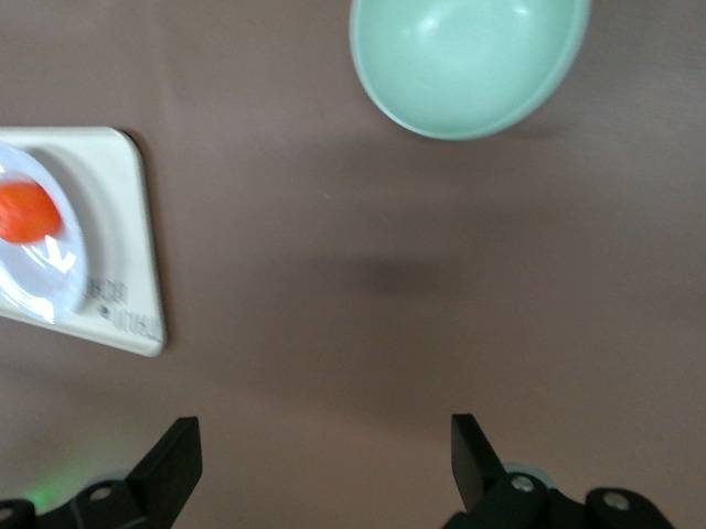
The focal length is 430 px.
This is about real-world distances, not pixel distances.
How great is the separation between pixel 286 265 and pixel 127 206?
0.209 meters

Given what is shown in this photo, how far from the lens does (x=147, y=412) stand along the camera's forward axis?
0.573m

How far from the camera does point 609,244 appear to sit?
0.301 metres

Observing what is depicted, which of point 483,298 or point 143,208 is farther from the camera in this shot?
point 143,208

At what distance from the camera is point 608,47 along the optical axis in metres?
0.272

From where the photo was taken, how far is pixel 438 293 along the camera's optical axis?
36.2 centimetres

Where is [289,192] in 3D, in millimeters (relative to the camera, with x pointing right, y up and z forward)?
(-61, 68, 394)

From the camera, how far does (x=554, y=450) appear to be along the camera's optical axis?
0.358 m

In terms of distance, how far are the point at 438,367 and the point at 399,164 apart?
18.1cm

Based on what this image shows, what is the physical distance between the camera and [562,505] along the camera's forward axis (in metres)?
0.102

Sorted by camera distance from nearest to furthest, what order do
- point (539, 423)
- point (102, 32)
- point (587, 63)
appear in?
point (587, 63) < point (539, 423) < point (102, 32)

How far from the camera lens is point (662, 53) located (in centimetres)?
26.2

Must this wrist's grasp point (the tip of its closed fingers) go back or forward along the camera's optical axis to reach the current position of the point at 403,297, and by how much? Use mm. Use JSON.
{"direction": "forward", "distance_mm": 212}

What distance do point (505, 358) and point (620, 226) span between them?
0.134 metres

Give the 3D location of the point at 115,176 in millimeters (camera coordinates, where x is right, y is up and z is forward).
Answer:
(-267, 100, 471)

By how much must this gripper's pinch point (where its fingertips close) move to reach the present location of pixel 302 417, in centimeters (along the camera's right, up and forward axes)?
(-4.6, -10.4, 29.9)

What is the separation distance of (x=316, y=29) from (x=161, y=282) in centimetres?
32.3

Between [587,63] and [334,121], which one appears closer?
[587,63]

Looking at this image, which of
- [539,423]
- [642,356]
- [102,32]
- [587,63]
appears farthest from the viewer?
[102,32]

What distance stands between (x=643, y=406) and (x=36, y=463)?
2.999ft

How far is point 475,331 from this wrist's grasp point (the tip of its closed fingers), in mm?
224

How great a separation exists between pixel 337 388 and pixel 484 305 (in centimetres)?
17.6

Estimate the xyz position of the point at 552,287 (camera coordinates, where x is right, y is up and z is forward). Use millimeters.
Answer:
(150, -16, 324)

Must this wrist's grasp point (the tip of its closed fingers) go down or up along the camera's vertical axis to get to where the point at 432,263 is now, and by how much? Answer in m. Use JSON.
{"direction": "up", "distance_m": 0.062}

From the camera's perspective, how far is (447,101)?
29.8cm

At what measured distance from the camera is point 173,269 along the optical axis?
1.577ft

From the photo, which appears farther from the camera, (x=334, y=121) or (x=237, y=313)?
(x=237, y=313)
